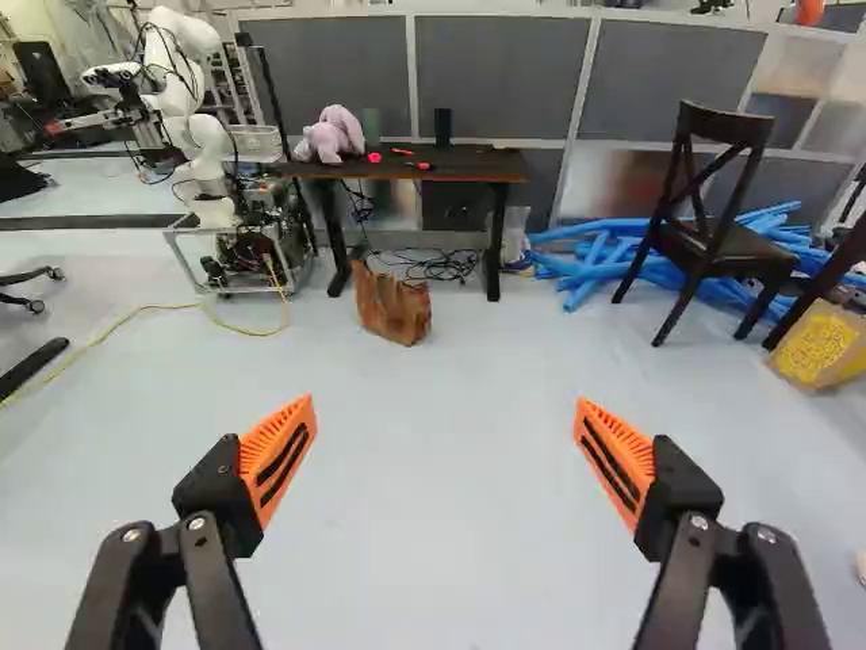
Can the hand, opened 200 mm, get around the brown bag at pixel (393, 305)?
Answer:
no
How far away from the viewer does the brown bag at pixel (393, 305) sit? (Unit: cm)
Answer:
roughly 138.8 cm
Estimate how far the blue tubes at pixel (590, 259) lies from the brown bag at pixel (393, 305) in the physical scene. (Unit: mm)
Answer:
roughly 1132 mm
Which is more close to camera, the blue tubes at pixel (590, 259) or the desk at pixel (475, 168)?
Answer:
the desk
